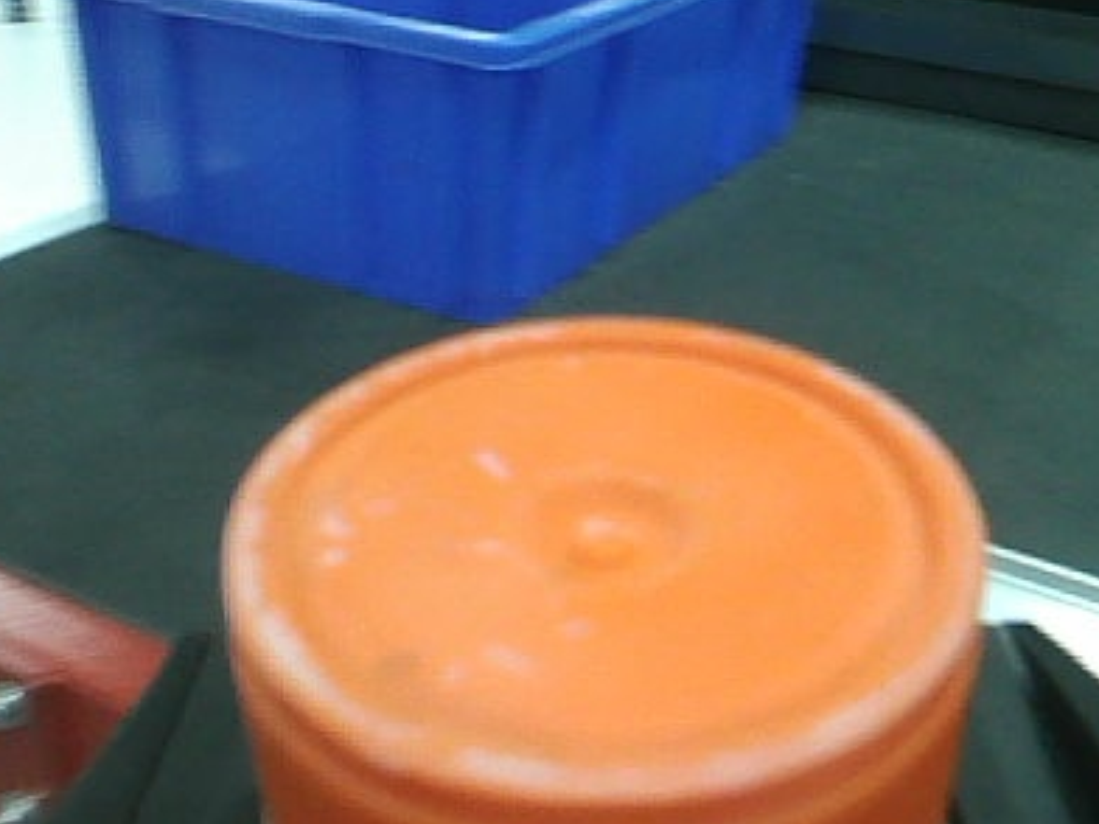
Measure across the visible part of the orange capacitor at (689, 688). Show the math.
True span ≈ 4.1 cm
Edges: (236, 688), (971, 688)
Span in the image = 971 - 236 = 735 px
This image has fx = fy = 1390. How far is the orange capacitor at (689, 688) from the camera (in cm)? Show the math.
Depth = focal length · true span / span in the image = 1390 · 4.1 / 735 = 7.8 cm
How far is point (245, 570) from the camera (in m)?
0.082
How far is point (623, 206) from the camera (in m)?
0.850
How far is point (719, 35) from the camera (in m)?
0.897
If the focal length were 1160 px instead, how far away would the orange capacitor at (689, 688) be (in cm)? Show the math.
Depth = focal length · true span / span in the image = 1160 · 4.1 / 735 = 6.5 cm
